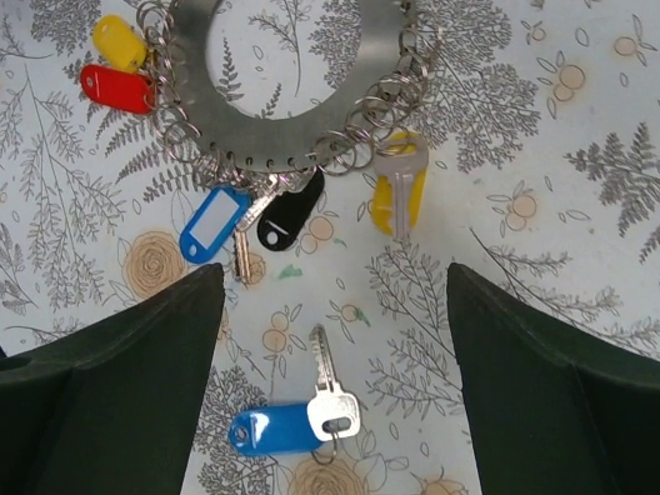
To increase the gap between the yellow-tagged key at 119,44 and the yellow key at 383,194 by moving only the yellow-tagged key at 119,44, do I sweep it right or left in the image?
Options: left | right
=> left
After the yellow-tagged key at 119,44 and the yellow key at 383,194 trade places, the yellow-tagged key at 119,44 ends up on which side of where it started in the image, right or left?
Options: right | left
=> right
